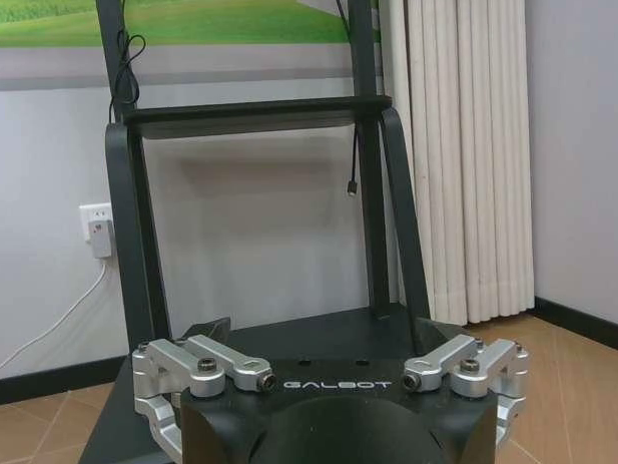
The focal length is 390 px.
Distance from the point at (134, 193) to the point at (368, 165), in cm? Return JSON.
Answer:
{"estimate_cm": 51.1}
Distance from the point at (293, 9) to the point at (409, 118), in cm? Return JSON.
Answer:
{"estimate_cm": 38.9}
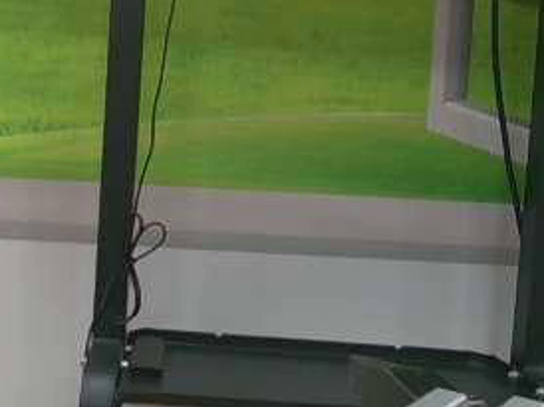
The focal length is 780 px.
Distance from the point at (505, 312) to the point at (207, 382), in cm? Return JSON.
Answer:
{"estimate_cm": 50.1}
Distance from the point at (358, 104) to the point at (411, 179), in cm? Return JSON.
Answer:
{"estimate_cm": 12.7}
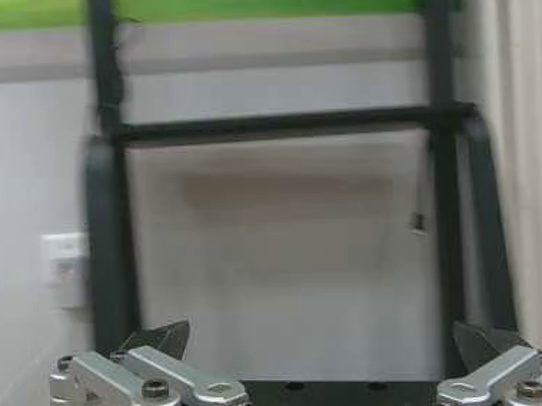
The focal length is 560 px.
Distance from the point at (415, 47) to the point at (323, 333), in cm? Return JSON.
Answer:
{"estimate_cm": 55.1}
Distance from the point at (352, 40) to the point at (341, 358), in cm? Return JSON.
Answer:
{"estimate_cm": 58.2}
